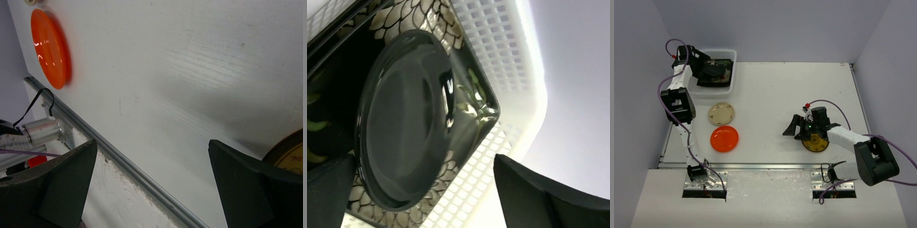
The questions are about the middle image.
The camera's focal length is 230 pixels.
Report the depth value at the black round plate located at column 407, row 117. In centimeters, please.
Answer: 19.9 centimeters
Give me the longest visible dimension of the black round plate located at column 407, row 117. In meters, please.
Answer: 0.153 meters
